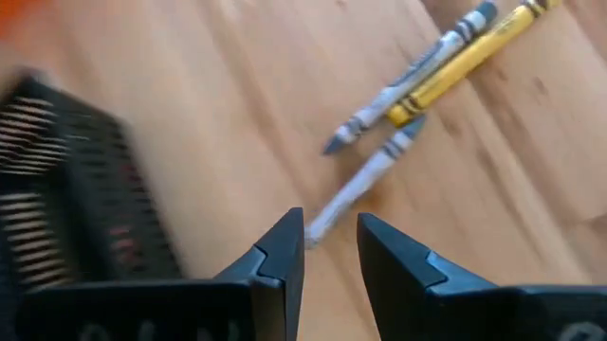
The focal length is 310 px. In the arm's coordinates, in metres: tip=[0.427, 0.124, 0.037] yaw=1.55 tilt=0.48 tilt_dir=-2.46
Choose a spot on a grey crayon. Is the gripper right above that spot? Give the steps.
Grey crayon: at (365, 180)
Spot straight below the gripper: (358, 209)
Offset right in the picture ≈ 0.004 m
Offset up in the picture ≈ 0.014 m
Picture right, in the arm's axes = (cos(yaw), sin(yaw)) = (cos(1.55), sin(1.55)) = (0.021, 1.000)
Picture up, in the arm's axes = (-sin(yaw), cos(yaw)) = (-1.000, 0.021)
Move = offset right * picture right + offset up * picture up = 0.004 * (0.021, 1.000) + 0.014 * (-1.000, 0.021) = (-0.014, 0.004) m
Goal = tip + move = (0.427, 0.124) + (-0.014, 0.004) = (0.413, 0.128) m
Length of the move = sqrt((-0.014)^2 + 0.004^2) = 0.015 m
Lined up (within 0.02 m)? 0.015 < 0.02, so yes
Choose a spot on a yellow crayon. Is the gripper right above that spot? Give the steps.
Yellow crayon: at (470, 57)
Spot straight below the gripper: (358, 209)
Offset right in the picture ≈ 0.049 m
Offset up in the picture ≈ 0.067 m
Picture right, in the arm's axes = (cos(yaw), sin(yaw)) = (cos(1.55), sin(1.55)) = (0.021, 1.000)
Picture up, in the arm's axes = (-sin(yaw), cos(yaw)) = (-1.000, 0.021)
Move = offset right * picture right + offset up * picture up = 0.049 * (0.021, 1.000) + 0.067 * (-1.000, 0.021) = (-0.066, 0.050) m
Goal = tip + move = (0.427, 0.124) + (-0.066, 0.050) = (0.361, 0.174) m
Length of the move = sqrt((-0.066)^2 + 0.050^2) = 0.083 m
Lined up (within 0.02 m)? 0.083 >= 0.02, so no
